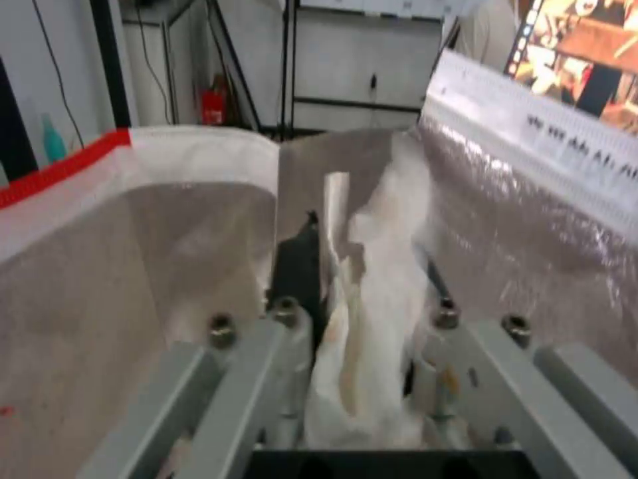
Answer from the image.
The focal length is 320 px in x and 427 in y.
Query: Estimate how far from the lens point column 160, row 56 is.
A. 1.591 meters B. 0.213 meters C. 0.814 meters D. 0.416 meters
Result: A.
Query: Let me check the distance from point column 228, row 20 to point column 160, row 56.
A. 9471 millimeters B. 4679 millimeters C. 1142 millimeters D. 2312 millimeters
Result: C.
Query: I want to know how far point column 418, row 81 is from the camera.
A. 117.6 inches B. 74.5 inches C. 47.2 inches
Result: A.
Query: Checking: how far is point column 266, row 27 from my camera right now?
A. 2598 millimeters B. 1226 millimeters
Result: A.
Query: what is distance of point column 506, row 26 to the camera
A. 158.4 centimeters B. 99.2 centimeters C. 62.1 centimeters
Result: A.
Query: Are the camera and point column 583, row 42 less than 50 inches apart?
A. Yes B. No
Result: A.
